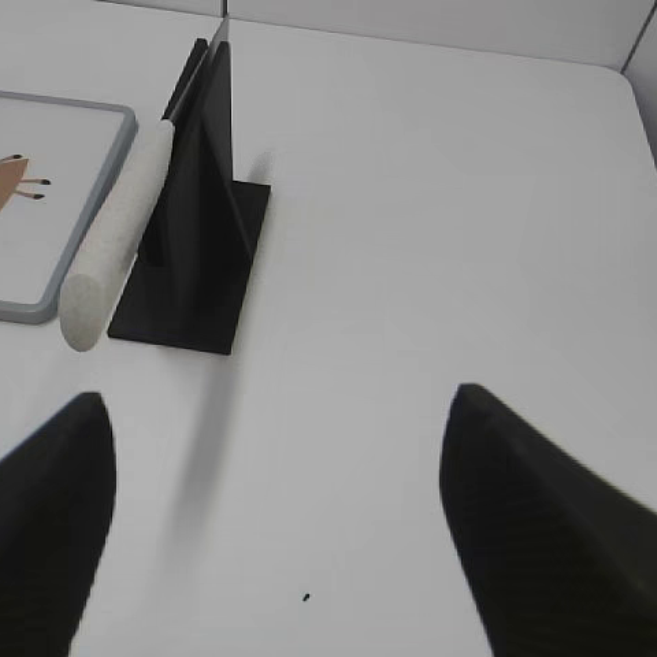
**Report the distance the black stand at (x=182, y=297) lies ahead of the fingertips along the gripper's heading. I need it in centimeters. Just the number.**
27.0

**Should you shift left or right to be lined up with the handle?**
left

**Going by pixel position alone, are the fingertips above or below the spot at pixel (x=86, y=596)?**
above

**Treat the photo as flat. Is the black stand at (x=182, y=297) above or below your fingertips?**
above

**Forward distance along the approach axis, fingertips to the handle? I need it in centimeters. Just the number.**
14.8

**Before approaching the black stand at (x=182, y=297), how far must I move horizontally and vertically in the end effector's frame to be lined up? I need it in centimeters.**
left: 5.6, then down: 9.0

